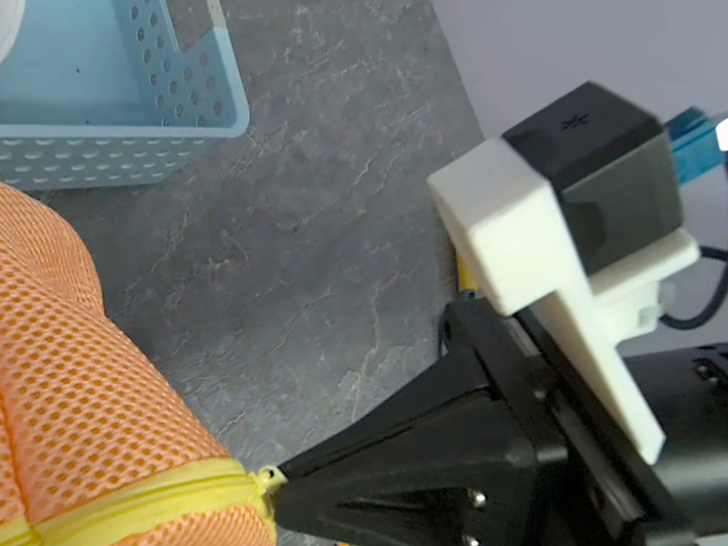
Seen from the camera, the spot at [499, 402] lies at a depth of 17.9 centimetres.
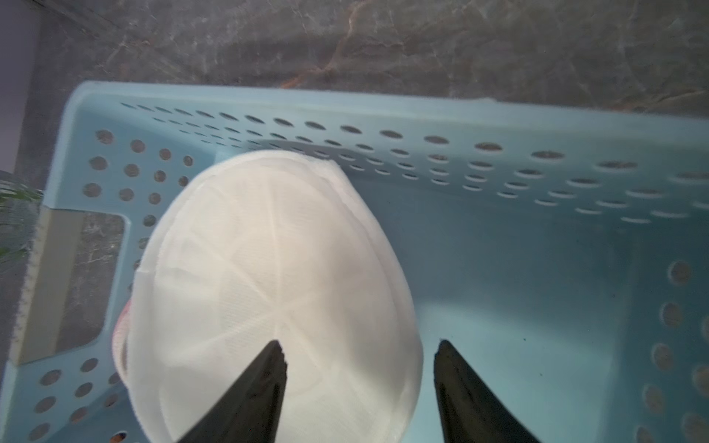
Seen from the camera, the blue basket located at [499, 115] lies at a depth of 6.2 centimetres.
